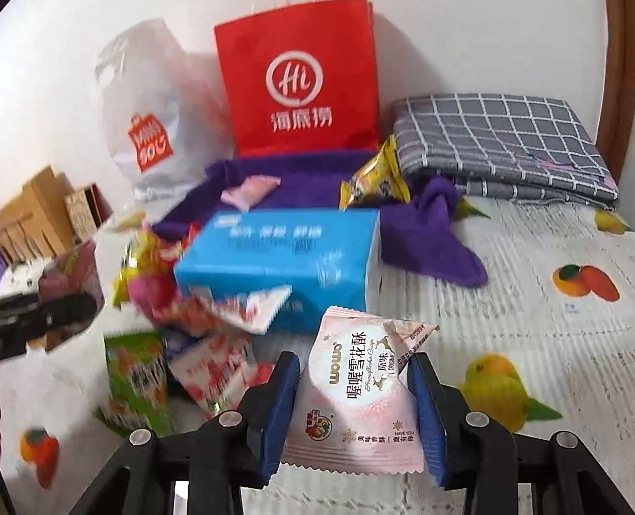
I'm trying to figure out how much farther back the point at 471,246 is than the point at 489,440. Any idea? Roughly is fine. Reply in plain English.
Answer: It's 22 cm farther away.
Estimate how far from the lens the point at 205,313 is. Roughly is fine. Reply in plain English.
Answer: About 22 cm.
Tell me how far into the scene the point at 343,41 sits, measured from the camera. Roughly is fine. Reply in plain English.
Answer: About 35 cm from the camera.
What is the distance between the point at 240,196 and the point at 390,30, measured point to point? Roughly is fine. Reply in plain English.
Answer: I'd say 37 cm.
